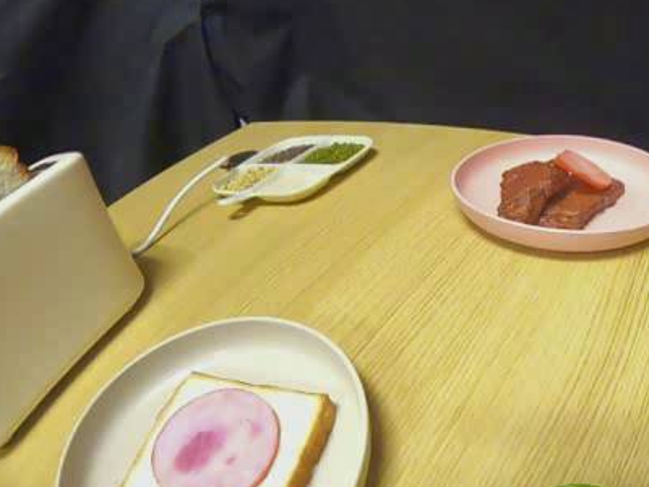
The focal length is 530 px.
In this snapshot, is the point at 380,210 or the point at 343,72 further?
the point at 343,72

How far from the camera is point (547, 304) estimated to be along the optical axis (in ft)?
1.06

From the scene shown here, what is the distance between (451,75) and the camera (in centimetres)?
75.2

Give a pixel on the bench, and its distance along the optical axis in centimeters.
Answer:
(635, 383), 24.4 centimeters

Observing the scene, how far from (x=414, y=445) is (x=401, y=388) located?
4.5cm

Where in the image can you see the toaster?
(12, 293)

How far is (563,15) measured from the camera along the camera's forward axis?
1.888 ft

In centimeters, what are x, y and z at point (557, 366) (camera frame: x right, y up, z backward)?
(13.2, -7.9, -27.4)

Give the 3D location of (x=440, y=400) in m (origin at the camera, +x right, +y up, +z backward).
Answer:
(0.063, -0.099, -0.277)

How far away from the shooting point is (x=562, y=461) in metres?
0.22

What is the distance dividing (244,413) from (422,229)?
9.78 inches

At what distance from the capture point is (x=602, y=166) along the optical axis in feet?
1.53

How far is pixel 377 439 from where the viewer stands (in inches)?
10.44

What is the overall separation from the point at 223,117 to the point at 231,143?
32.1 centimetres

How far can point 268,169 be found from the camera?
64.2 centimetres

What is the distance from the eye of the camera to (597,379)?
256 millimetres

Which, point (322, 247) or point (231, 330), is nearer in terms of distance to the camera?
point (231, 330)

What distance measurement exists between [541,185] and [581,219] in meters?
0.05

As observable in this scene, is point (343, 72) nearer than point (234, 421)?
No
